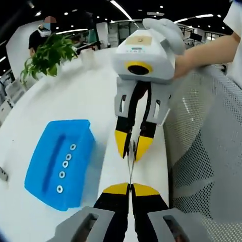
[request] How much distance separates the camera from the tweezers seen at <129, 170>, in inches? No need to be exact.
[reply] 7 in
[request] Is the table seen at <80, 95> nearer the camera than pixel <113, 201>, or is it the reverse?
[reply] Pixel <113, 201>
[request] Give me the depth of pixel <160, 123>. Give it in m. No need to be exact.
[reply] 0.14 m
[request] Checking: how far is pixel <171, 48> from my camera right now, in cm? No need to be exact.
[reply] 8 cm
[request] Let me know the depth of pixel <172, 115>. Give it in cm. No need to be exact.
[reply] 24 cm
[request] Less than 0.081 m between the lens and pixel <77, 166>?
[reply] No
